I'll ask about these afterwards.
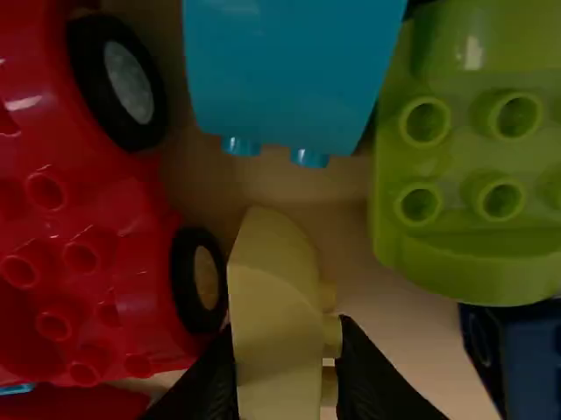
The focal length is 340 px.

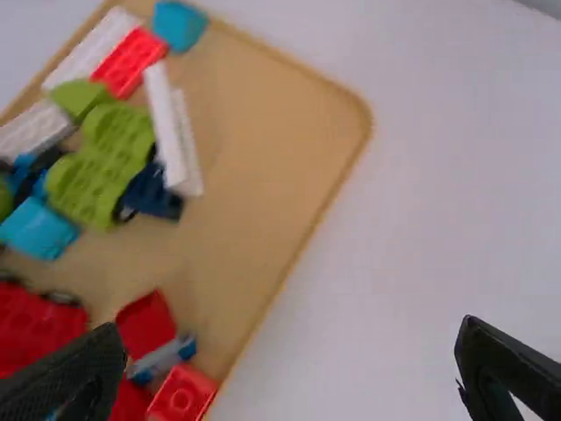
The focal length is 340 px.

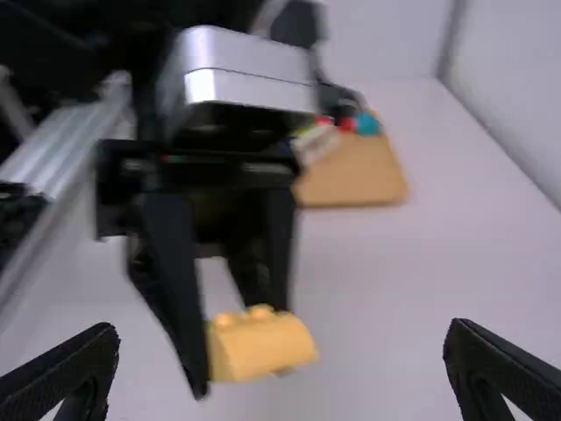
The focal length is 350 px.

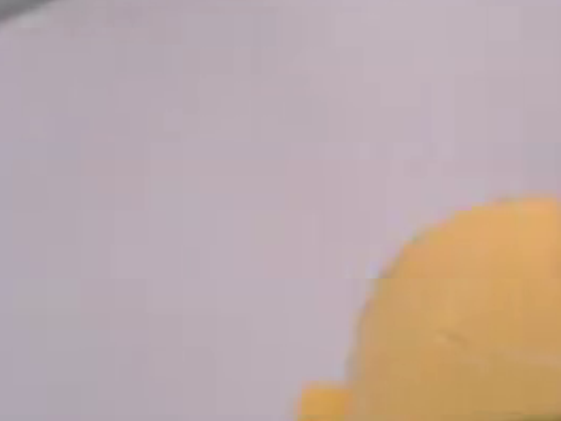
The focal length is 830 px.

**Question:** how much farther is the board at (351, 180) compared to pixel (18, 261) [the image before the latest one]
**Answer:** Roughly 11.3 cm.

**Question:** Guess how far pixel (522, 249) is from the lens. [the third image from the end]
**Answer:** Roughly 27.8 cm.

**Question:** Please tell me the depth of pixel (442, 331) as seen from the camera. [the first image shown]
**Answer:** Roughly 10.9 cm.

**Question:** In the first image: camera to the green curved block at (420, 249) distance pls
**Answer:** Roughly 7.0 cm.

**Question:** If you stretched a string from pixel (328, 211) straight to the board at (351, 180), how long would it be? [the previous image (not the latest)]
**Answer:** Roughly 7.3 cm.

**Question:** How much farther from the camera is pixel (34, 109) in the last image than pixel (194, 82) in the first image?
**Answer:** 32.3 cm.

